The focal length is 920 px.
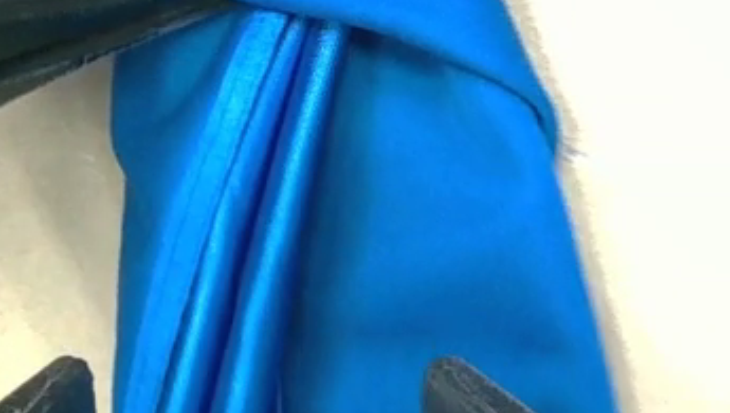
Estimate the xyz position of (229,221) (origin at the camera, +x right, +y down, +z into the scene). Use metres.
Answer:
(-0.028, 0.003, 0.185)

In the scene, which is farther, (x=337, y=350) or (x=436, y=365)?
(x=337, y=350)

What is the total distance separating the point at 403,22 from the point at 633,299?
0.067 meters

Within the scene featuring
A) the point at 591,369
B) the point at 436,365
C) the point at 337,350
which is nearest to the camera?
the point at 436,365

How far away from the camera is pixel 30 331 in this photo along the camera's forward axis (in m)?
0.239

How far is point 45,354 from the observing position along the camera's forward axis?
0.776ft

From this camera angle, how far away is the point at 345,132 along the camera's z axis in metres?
0.194

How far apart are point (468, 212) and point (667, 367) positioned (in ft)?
0.149

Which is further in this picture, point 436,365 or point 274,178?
point 274,178

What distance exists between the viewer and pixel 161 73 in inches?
8.27

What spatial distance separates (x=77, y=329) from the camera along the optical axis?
0.232m

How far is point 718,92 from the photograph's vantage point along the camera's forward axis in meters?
0.169

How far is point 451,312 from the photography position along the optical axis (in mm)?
181

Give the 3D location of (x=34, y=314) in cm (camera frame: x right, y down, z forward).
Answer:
(-8.9, 2.9, 23.9)

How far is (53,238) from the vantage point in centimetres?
23.6

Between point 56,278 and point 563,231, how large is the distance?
13.4 centimetres

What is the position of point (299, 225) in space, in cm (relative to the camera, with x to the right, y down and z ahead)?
(-1.4, 0.4, 19.0)

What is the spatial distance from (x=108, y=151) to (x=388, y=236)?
0.273ft

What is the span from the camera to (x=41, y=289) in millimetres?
238

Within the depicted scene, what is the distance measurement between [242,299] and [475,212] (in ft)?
0.162

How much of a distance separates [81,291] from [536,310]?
120 millimetres

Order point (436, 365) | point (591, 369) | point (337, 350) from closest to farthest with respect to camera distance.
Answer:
point (436, 365), point (591, 369), point (337, 350)

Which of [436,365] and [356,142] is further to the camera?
[356,142]
